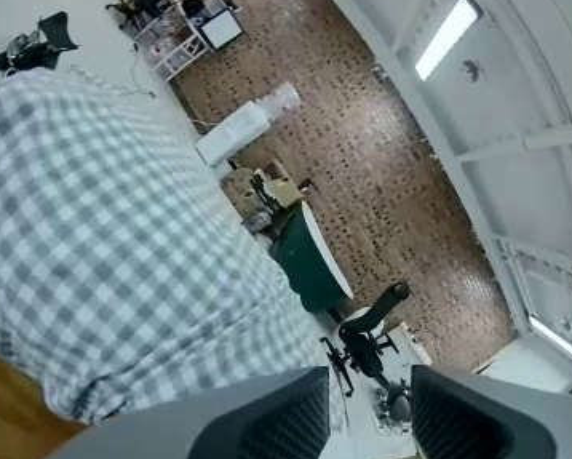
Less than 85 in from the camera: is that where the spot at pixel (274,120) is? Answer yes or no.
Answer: No
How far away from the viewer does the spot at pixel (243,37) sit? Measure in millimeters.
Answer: 2920 mm
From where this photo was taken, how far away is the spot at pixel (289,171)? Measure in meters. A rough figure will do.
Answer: 3.12 m
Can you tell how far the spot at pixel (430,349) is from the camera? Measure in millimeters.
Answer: 3291 mm
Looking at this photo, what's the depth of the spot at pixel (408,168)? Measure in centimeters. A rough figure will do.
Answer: 289 cm
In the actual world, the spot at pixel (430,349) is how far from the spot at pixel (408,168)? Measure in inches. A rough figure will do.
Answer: 120 in
